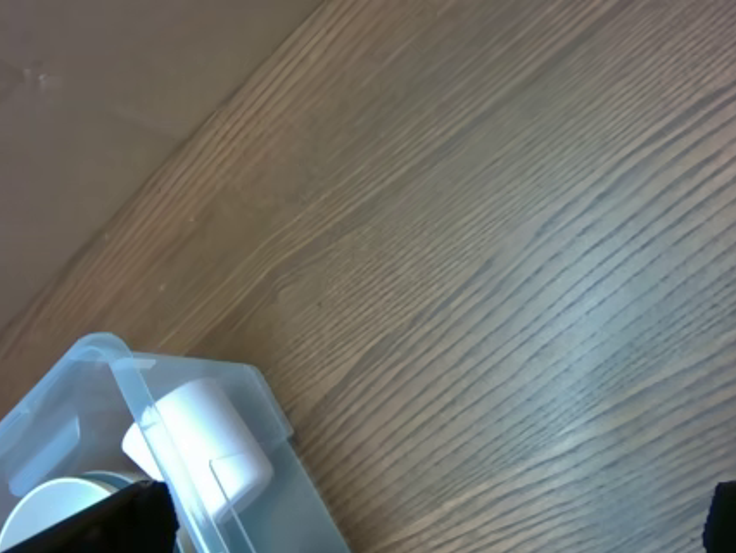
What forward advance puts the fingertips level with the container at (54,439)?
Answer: about 24.0 cm
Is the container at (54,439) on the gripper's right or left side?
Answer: left
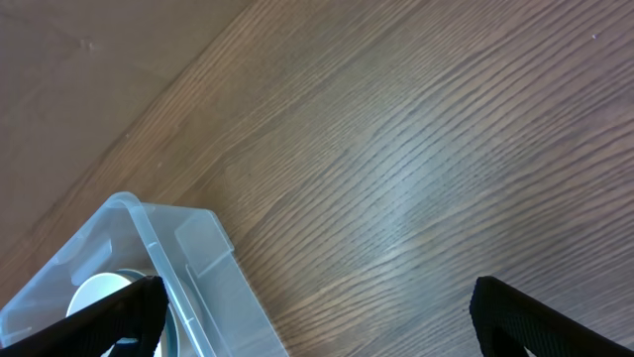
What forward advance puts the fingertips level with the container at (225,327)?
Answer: about 23.3 cm
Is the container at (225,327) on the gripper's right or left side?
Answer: left
